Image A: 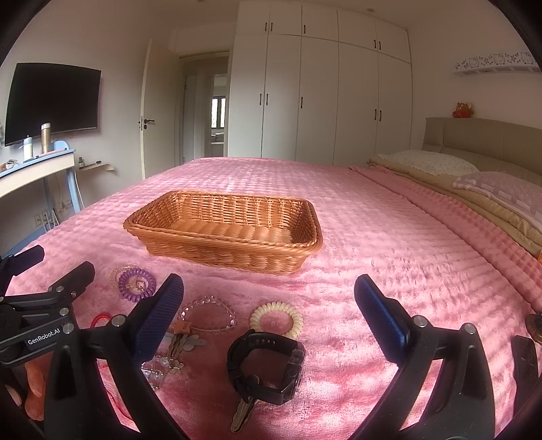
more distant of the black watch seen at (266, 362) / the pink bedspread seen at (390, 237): pink bedspread
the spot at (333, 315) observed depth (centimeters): 21
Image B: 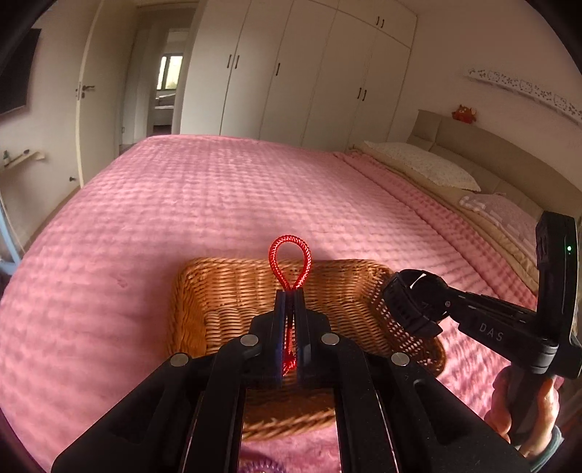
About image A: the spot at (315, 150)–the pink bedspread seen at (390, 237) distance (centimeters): 185
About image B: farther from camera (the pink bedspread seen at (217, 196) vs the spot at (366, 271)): pink bedspread seen at (217, 196)
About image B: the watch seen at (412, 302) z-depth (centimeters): 17
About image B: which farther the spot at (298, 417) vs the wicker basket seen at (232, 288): wicker basket seen at (232, 288)
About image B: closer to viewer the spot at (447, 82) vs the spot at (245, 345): spot at (245, 345)
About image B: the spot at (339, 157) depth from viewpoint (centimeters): 125
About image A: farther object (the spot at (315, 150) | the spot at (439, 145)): spot at (315, 150)
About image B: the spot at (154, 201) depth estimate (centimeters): 42
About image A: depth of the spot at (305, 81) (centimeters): 179
